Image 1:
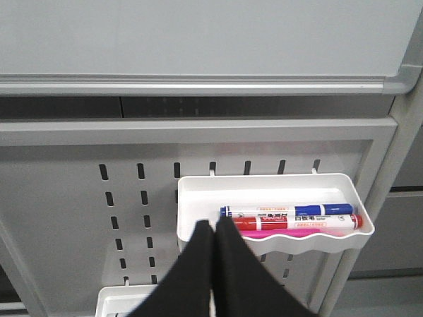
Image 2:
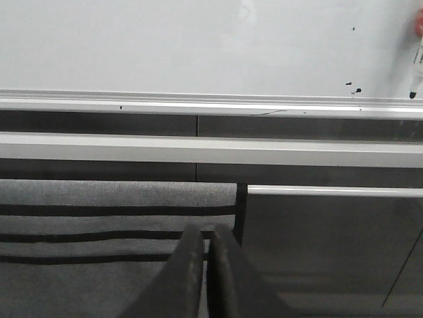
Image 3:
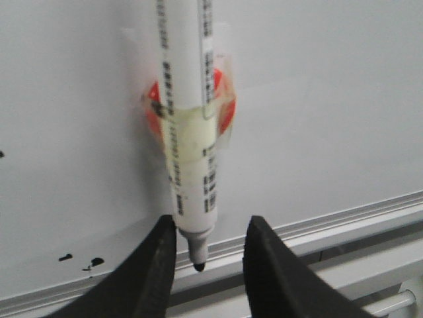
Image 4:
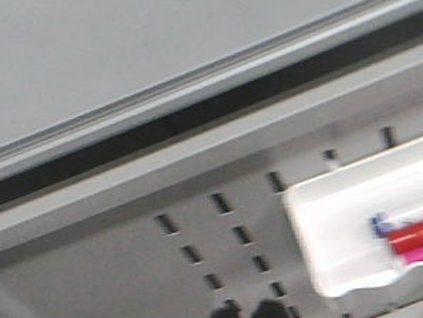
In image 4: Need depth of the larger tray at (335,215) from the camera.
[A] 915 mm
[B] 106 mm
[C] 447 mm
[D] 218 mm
[C]
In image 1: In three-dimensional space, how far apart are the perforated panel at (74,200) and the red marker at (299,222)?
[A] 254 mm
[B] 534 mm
[A]
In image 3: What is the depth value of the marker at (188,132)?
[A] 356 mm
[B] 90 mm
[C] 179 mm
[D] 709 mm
[B]
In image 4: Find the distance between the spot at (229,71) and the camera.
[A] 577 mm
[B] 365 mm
[B]
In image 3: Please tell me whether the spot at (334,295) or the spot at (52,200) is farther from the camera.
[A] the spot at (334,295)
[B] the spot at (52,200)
[B]
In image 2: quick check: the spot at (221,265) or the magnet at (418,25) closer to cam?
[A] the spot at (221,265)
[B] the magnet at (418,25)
[A]
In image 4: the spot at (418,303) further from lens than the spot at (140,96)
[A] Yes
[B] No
[A]
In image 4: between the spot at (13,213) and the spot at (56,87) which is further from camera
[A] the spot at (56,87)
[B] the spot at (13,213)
[B]
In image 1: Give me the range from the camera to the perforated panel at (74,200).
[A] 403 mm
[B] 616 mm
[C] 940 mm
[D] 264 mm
[A]
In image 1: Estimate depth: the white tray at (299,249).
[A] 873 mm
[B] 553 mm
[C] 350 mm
[C]
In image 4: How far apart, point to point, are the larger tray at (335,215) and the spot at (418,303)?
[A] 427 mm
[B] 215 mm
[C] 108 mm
[B]
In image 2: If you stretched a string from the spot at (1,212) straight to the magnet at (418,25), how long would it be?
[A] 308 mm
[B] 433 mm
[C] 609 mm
[B]
